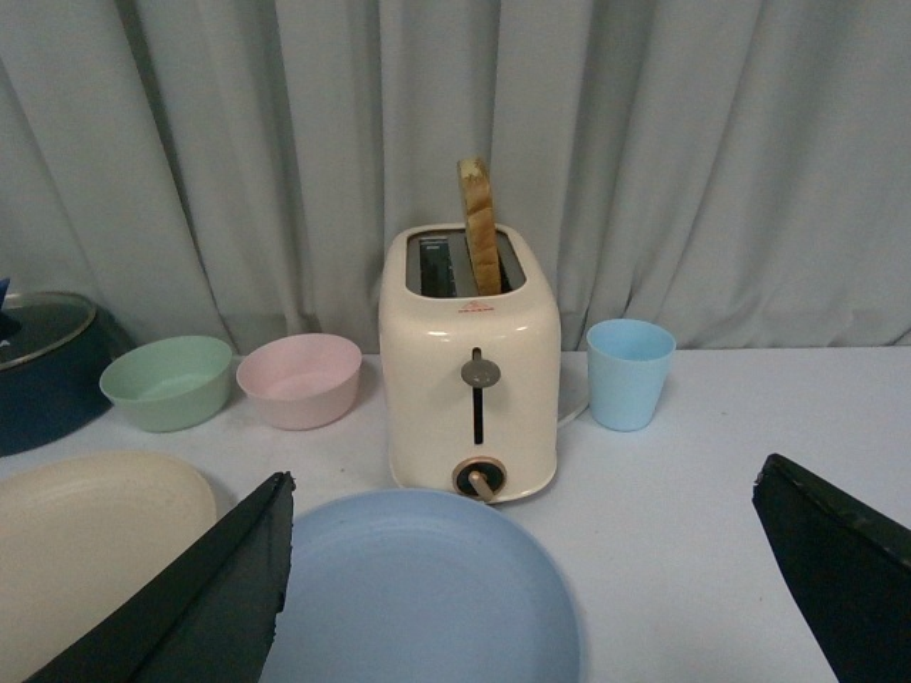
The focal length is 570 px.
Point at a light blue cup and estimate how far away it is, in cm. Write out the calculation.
Location: (634, 392)
Edge pixels: (631, 319), (631, 430)
Apparent size = 430 - 319 = 111 px
True size: about 10.3 cm
Depth = focal length * true size / apparent size = 570 * 10.3 / 111 = 52.9 cm
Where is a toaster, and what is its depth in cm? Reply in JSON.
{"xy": [470, 362], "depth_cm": 35.3}
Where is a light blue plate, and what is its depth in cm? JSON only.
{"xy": [416, 584], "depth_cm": 37.2}
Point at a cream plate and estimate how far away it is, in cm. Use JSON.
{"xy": [93, 525], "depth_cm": 42.4}
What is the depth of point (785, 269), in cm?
56.3
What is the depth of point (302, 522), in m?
0.395
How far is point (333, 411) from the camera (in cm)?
52.6
